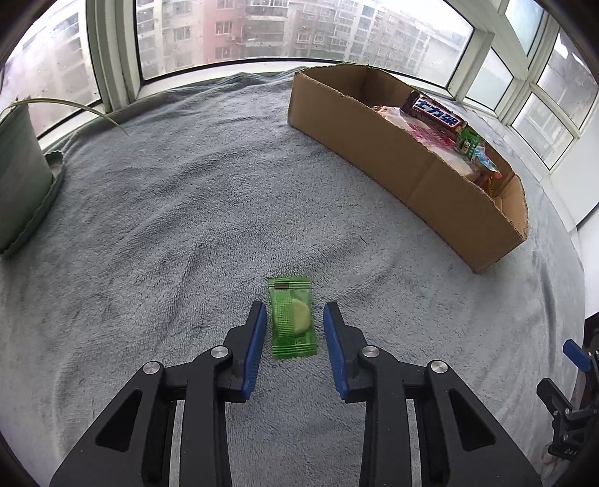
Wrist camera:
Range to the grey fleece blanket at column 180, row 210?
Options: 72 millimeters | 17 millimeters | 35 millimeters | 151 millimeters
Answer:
151 millimeters
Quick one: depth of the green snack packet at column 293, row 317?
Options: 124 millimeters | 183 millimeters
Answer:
124 millimeters
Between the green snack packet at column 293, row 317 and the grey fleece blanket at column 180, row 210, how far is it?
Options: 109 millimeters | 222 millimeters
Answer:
109 millimeters
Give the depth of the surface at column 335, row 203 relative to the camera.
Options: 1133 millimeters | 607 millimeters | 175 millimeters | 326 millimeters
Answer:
175 millimeters
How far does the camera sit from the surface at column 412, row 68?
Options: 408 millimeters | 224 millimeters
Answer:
408 millimeters
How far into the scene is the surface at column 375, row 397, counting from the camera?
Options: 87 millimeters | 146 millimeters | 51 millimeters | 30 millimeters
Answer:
51 millimeters
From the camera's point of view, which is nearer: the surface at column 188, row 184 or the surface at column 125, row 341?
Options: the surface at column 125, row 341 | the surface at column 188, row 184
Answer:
the surface at column 125, row 341
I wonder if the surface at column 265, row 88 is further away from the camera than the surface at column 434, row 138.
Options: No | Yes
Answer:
Yes
